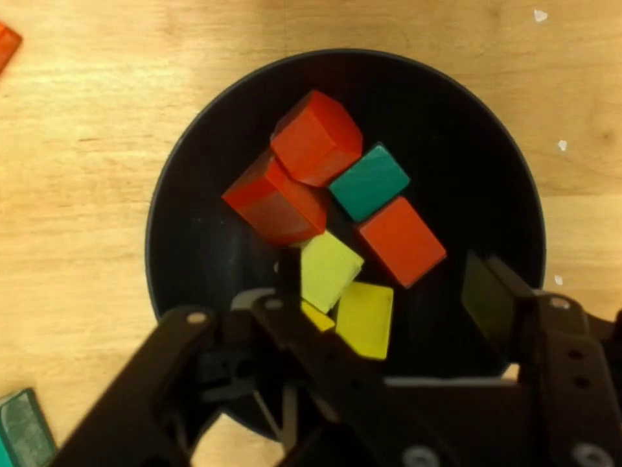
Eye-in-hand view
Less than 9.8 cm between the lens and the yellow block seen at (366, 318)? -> no
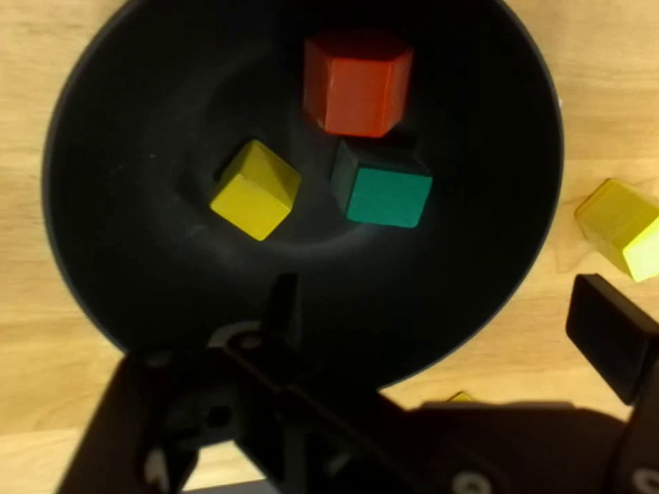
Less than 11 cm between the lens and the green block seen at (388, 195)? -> no
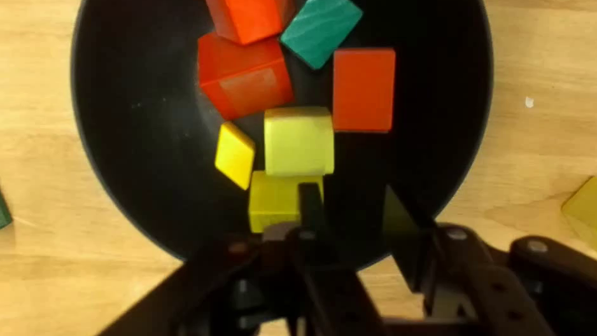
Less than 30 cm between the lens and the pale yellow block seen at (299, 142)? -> yes
